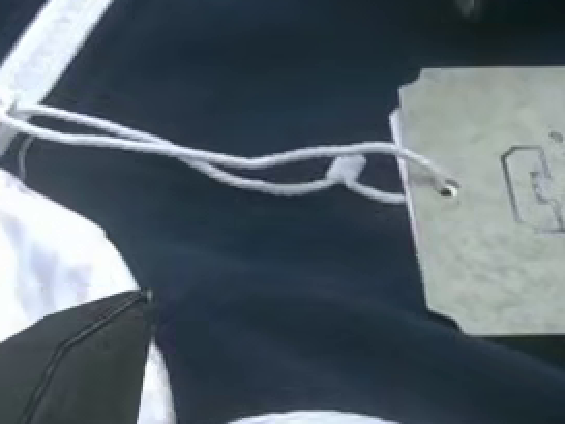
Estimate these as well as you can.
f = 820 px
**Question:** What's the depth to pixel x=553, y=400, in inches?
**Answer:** 4.9 inches.

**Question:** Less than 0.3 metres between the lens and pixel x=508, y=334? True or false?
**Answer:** True.

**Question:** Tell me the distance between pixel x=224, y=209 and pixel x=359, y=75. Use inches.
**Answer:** 1.9 inches.

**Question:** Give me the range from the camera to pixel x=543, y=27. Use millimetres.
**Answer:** 189 millimetres.

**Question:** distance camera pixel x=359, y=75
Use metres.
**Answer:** 0.180 metres.

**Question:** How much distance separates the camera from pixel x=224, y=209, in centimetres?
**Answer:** 15.6 centimetres.

